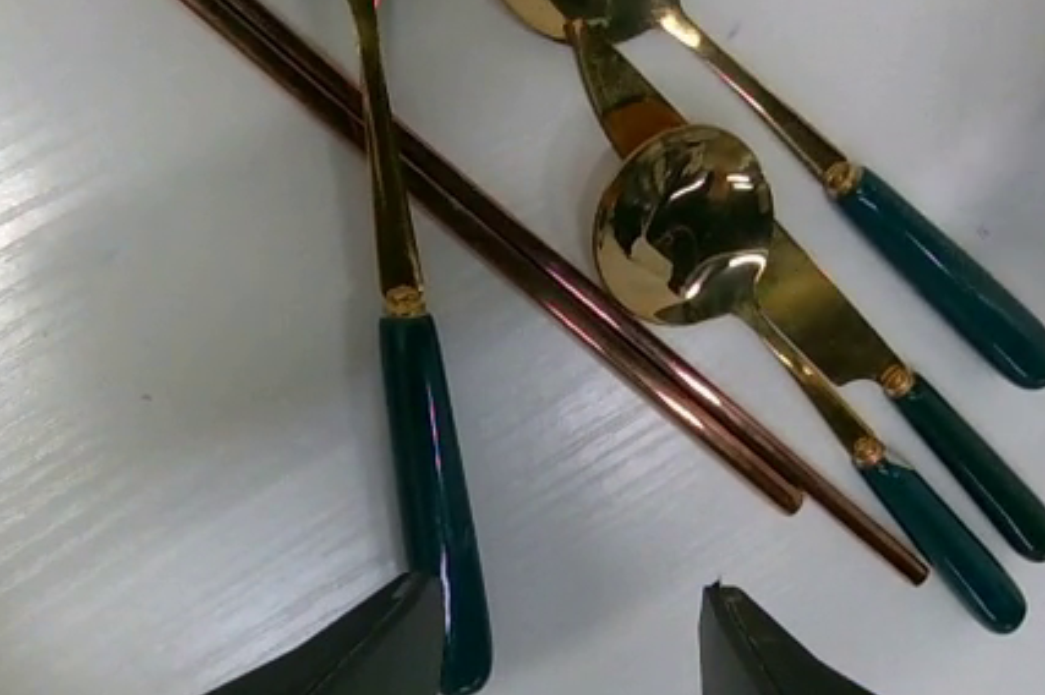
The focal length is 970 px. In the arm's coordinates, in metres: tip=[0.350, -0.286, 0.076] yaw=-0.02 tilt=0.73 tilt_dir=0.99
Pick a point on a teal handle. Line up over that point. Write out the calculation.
Teal handle: pixel (419, 424)
Spot straight below the gripper: (463, 510)
Error right in the picture ≈ -0.008 m
Error up in the picture ≈ 0.019 m
Picture right, in the arm's axes = (cos(yaw), sin(yaw)) = (cos(-0.02), sin(-0.02)) = (1.000, -0.020)
Picture up, in the arm's axes = (-sin(yaw), cos(yaw)) = (0.020, 1.000)
Move = error right · picture right + error up · picture up = -0.008 · (1.000, -0.020) + 0.019 · (0.020, 1.000) = (-0.008, 0.019) m
Target = tip + move = (0.350, -0.286) + (-0.008, 0.019) = (0.342, -0.267) m
Length of the move = √((-0.008)² + 0.019²) = 0.021 m
Already lined up (within 0.02 m)? 0.021 ≥ 0.02, so no
